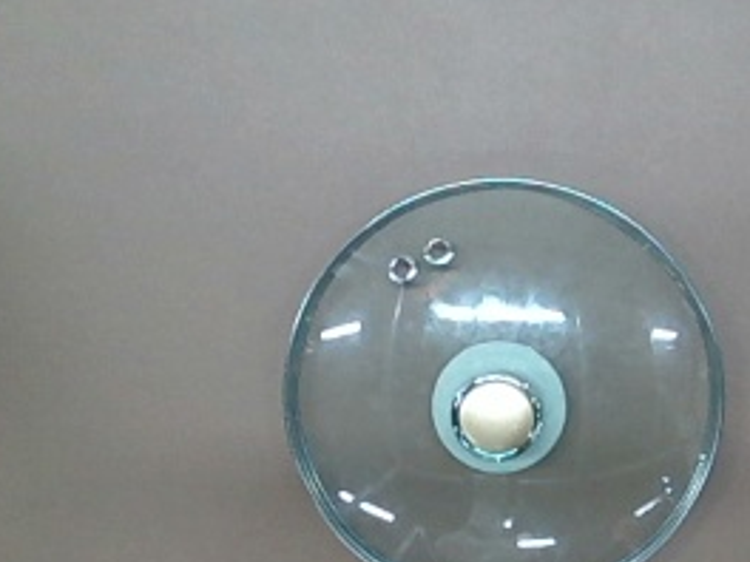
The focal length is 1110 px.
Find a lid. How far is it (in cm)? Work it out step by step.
Location: (501, 370)
Edge pixels: (285, 394), (720, 394)
Apparent size = 720 - 285 = 435 px
True size ~ 23.9 cm
Depth = focal length * true size / apparent size = 1110 * 23.9 / 435 = 61.0 cm
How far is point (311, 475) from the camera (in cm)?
60.9
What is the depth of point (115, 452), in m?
0.614
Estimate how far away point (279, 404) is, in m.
0.610
